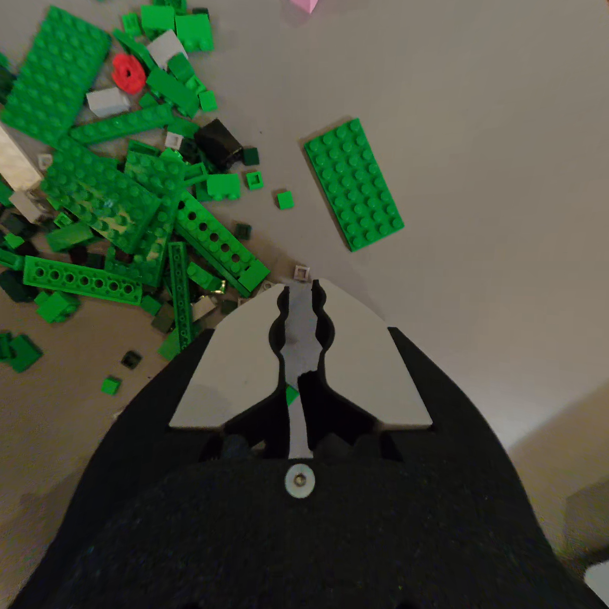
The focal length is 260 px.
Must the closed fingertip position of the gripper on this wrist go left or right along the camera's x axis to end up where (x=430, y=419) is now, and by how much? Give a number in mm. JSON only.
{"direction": "right", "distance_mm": 34}

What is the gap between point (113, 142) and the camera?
140mm

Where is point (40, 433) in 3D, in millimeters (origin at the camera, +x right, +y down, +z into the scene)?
(-159, 78, 154)

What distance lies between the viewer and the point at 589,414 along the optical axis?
0.516ft

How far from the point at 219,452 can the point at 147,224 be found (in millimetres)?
116

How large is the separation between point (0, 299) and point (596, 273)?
0.346 meters

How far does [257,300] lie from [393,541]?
87 millimetres

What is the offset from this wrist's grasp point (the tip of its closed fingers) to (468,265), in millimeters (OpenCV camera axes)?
(97, -13, 5)

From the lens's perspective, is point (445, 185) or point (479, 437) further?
point (445, 185)

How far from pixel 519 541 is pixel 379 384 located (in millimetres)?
38

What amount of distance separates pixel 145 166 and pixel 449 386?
164mm

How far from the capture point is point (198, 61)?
0.450 feet

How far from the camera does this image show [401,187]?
145 millimetres

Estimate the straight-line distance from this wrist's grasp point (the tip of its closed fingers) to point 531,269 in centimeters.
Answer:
13.5

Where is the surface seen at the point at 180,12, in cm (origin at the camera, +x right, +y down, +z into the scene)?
(-6.4, -15.0, 13.1)

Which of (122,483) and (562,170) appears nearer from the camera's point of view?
(122,483)

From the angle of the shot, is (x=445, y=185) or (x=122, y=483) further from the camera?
(x=445, y=185)

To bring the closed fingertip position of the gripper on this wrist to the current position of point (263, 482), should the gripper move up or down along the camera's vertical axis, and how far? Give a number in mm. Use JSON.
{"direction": "down", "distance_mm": 44}

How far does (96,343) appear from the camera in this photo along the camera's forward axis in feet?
0.491

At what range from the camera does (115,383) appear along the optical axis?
0.488ft

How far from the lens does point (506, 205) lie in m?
0.146

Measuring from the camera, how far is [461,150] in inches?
5.64

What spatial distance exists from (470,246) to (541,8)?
129 mm

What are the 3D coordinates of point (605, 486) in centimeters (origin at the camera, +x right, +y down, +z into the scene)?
(19.0, 11.5, 16.1)

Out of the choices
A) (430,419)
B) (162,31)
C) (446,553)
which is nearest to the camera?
(446,553)

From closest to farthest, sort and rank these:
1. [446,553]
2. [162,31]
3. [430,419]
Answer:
[446,553] < [430,419] < [162,31]

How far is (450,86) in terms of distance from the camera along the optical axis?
0.459ft
